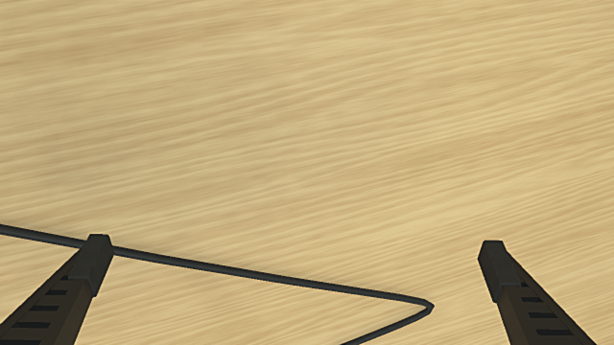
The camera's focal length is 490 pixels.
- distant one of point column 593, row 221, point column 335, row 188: point column 593, row 221
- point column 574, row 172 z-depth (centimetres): 23
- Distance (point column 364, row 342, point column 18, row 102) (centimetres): 17
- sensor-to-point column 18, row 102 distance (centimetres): 14
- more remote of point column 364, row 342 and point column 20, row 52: point column 364, row 342
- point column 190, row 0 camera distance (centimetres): 15
